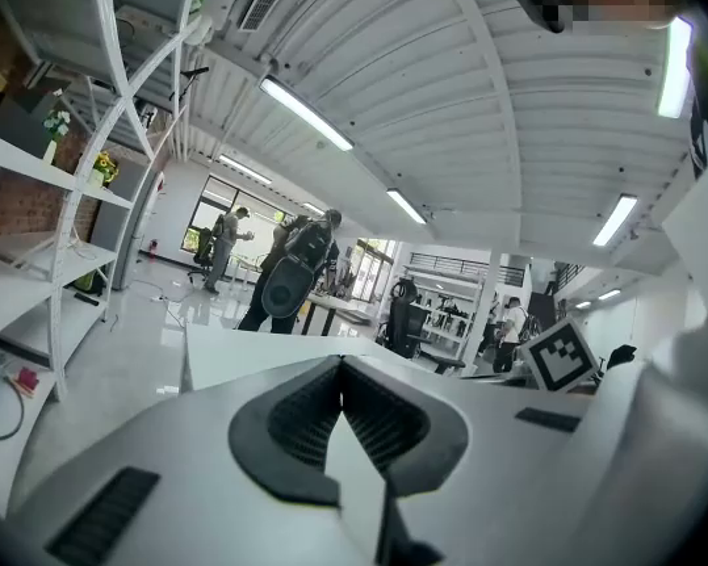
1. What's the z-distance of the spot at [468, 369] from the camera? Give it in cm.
338.2
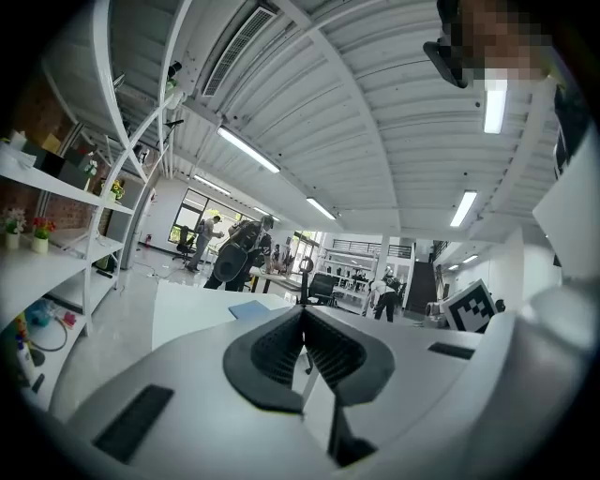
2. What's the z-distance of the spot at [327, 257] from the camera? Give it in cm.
432.1
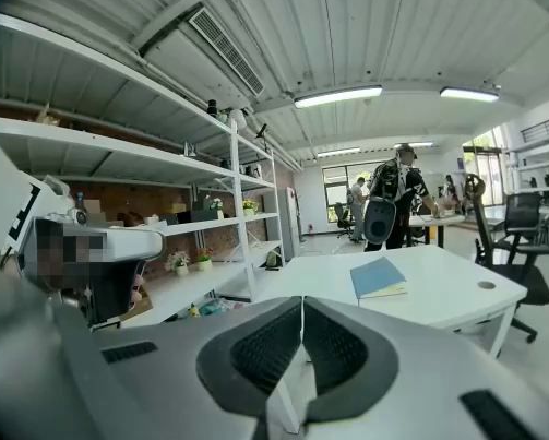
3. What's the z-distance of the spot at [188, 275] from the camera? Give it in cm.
129.5
